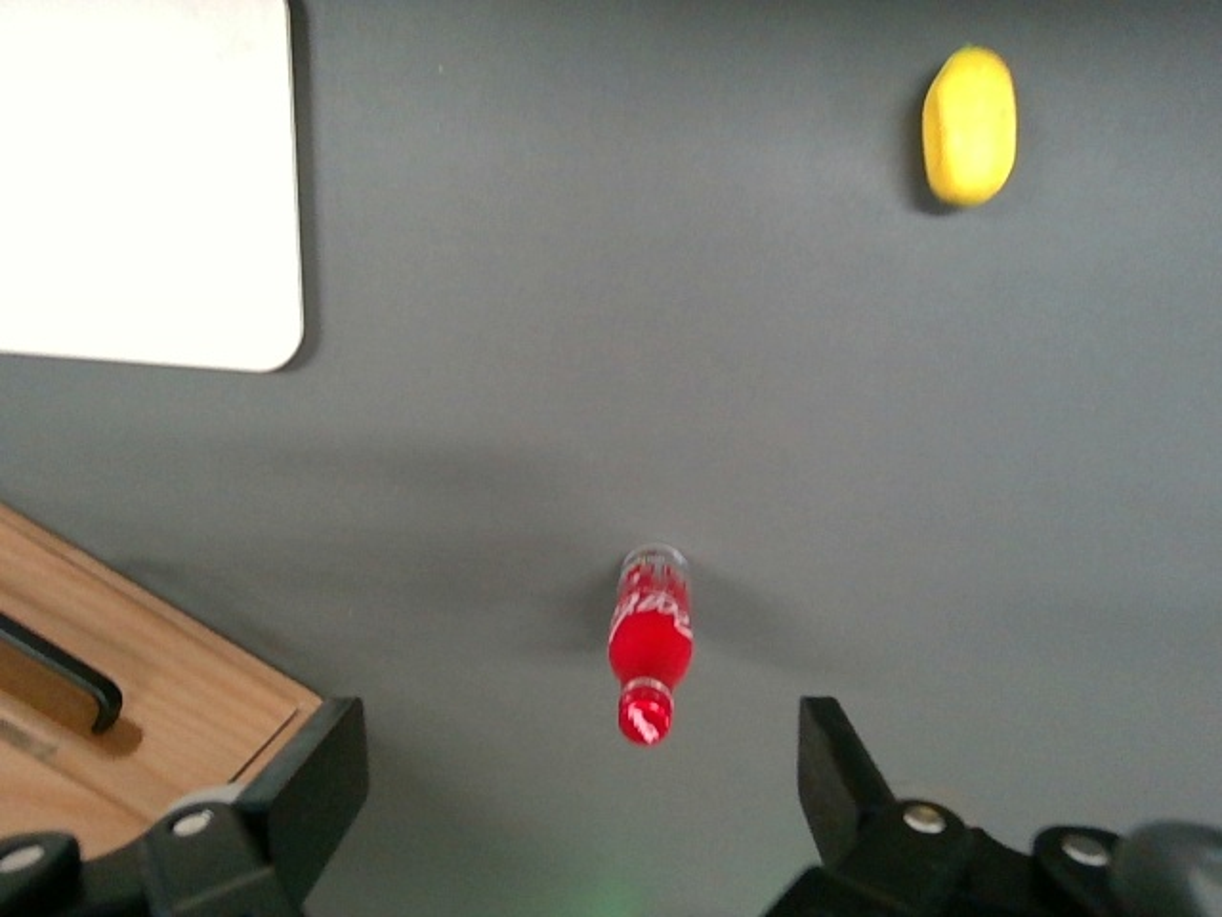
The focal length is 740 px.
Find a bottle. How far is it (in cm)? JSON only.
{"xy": [652, 625], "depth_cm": 43.0}
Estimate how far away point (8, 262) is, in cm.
51.8
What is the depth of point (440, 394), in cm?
52.5
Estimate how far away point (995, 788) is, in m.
0.576
